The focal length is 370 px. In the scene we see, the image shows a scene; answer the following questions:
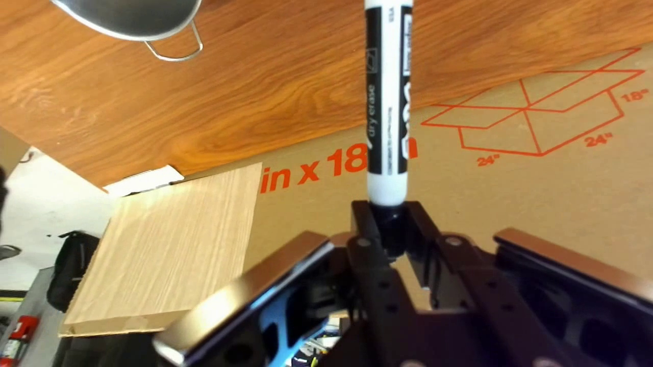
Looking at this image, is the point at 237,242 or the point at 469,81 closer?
the point at 469,81

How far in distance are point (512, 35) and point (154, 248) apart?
0.378m

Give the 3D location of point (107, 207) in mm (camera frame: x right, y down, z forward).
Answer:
(-1206, 127, 2056)

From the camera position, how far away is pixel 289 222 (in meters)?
0.326

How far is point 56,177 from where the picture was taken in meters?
1.850

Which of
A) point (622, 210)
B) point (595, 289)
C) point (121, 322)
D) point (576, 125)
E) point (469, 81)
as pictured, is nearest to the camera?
point (595, 289)

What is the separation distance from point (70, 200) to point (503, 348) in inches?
94.69

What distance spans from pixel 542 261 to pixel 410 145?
8.02 inches

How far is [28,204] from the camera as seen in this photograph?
208.9 cm

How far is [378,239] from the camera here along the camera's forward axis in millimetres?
128

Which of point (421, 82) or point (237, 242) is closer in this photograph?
point (421, 82)

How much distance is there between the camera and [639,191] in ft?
0.704

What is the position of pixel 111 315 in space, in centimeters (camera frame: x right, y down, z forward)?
(-21.1, 12.9, 36.6)

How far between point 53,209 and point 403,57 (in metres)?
2.534

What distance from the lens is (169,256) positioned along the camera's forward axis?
1.235ft

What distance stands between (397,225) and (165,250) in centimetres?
30.1

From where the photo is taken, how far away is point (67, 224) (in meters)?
2.260

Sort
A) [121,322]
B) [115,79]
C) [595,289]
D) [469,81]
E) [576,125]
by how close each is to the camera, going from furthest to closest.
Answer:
[121,322] > [115,79] > [469,81] > [576,125] > [595,289]

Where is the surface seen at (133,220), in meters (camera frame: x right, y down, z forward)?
(-0.226, 0.043, 0.439)

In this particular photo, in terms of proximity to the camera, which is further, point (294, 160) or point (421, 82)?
point (294, 160)

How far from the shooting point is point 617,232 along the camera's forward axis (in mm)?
208

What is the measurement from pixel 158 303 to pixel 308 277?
28.9 cm

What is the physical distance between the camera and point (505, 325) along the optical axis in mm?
79
